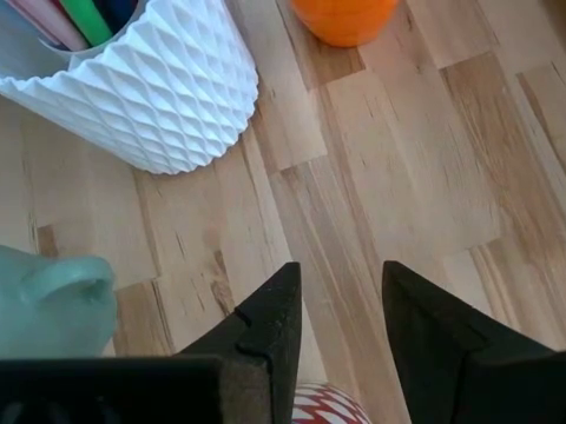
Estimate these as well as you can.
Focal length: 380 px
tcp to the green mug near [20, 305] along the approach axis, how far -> 0.054 metres
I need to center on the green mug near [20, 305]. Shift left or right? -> Left
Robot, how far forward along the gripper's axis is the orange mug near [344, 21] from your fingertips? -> 0.167 metres
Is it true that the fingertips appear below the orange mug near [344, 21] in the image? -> Yes
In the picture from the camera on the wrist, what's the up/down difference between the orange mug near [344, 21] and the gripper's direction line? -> 0.084 metres up
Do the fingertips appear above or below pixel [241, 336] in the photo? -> Above
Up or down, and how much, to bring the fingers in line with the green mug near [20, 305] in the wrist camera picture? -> 0.047 metres down
